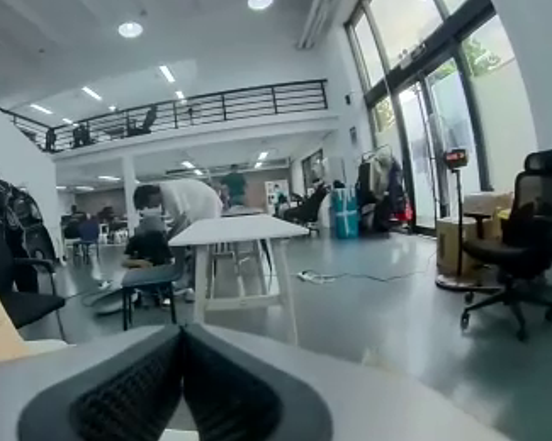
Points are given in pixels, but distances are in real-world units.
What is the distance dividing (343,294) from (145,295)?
1748 millimetres

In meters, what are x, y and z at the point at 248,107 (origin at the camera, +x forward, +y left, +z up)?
(5.957, 0.557, 2.751)

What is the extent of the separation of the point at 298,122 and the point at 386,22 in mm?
2808

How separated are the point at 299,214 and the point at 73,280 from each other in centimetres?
425.8

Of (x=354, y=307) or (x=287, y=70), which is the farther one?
(x=287, y=70)

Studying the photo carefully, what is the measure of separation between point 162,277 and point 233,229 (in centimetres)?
65.4

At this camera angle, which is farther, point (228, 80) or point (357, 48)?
point (228, 80)

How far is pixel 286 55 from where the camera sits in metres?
5.972

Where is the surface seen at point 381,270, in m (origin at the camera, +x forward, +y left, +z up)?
(2.811, -1.131, -0.528)

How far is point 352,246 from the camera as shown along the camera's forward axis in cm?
398.3

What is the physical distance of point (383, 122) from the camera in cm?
474.6

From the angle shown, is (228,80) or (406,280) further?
(228,80)

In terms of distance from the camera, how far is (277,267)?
1.164 metres

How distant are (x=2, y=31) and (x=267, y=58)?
6775 millimetres

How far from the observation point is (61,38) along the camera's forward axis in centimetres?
387.8

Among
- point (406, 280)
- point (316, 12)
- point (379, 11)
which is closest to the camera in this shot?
point (406, 280)

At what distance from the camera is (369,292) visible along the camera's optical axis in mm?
2267

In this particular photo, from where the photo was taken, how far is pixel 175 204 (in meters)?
2.042

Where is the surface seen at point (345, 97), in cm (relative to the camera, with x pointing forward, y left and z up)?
(535.1, -159.9, 257.1)

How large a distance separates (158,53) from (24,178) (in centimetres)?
453.5

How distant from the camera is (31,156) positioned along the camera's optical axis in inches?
118.79

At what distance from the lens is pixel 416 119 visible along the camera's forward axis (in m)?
3.860

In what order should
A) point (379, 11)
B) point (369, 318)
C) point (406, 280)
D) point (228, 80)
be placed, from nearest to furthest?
1. point (369, 318)
2. point (406, 280)
3. point (379, 11)
4. point (228, 80)
